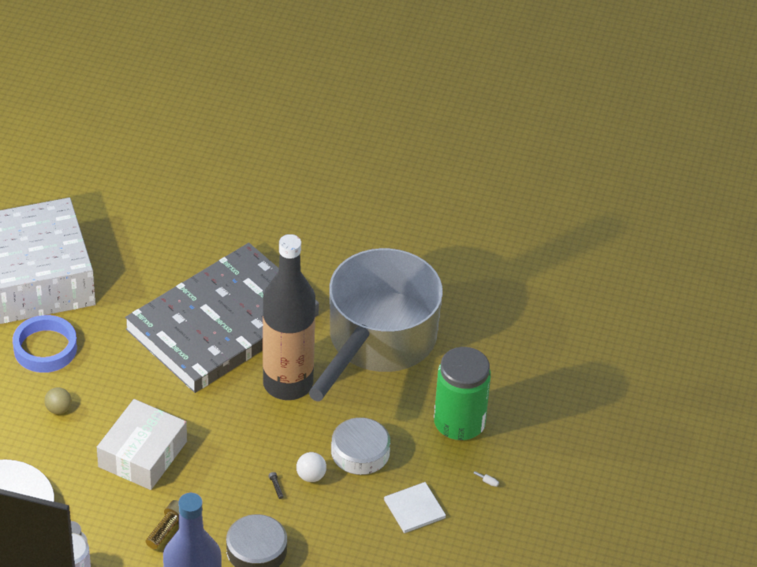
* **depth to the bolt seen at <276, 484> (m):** 3.40
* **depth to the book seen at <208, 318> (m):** 3.58
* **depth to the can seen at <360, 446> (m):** 3.42
